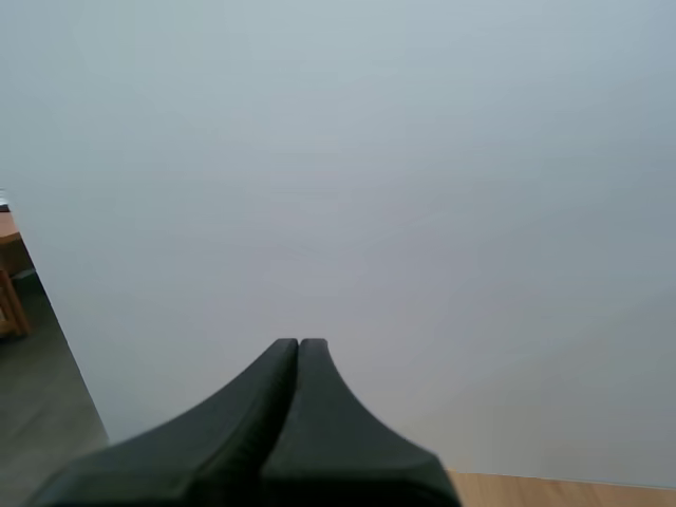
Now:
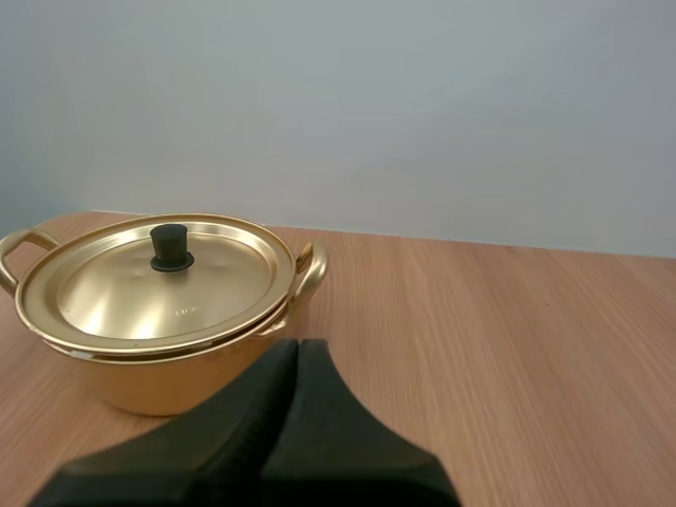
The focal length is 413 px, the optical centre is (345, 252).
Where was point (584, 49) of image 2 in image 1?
[601, 347]
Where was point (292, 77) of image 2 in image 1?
[355, 369]
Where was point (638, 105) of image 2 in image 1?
[659, 381]
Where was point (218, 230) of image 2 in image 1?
out of view
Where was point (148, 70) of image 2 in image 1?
[244, 364]
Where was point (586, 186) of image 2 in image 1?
[622, 436]
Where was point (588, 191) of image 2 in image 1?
[625, 440]
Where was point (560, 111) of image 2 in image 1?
[586, 386]
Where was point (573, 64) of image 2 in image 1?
[592, 357]
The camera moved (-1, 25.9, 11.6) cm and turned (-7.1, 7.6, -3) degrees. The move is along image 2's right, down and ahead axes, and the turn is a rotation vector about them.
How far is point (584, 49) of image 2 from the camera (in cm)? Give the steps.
Same point in image 1: (601, 347)
Lens distortion: small
With the camera's turn undone = (601, 347) rotated by (7.1, -7.6, 3) degrees = (523, 300)
Parallax in y = 300 - 49 = 251 px
Pixels from centre = 300 - 252 = 48 px
Depth = (focal length * move down - pixels from centre * move ahead) / parallax = (413 * 25.9 - 48 * 11.6) / 251 = (10696.7 - 556.8) / 251 = 10139.9 / 251 = 40.4 cm
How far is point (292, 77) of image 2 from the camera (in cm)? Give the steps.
Same point in image 1: (355, 369)
Lens distortion: small
With the camera's turn undone = (355, 369) rotated by (7.1, -7.6, 3) degrees = (296, 315)
Parallax in y = 315 - 77 = 238 px
Pixels from centre = 315 - 252 = 63 px
Depth = (focal length * move down - pixels from centre * move ahead) / parallax = (413 * 25.9 - 63 * 11.6) / 238 = (10696.7 - 730.8) / 238 = 9965.9 / 238 = 41.9 cm
